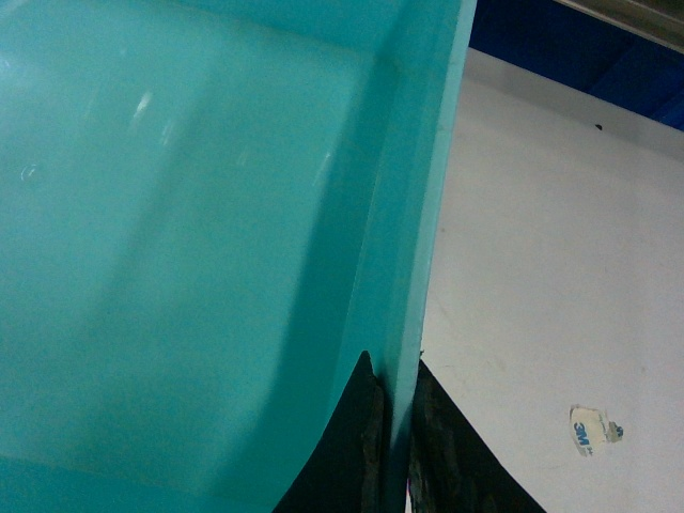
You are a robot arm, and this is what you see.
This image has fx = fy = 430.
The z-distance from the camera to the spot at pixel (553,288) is 285 millimeters.
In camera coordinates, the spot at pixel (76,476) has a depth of 157 millimeters.
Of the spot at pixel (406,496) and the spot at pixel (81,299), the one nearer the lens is the spot at pixel (406,496).
